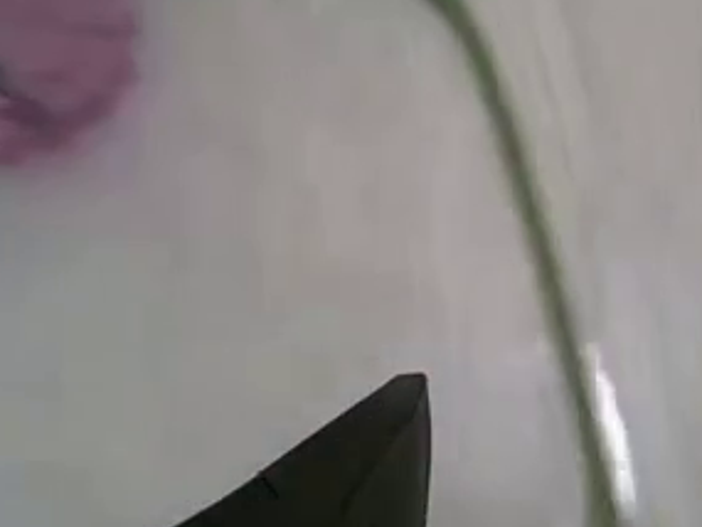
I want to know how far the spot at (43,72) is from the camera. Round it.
18 centimetres
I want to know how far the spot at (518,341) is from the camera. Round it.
17 centimetres
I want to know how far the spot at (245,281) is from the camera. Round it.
19 centimetres
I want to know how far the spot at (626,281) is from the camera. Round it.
17 centimetres
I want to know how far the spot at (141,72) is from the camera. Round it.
21 centimetres
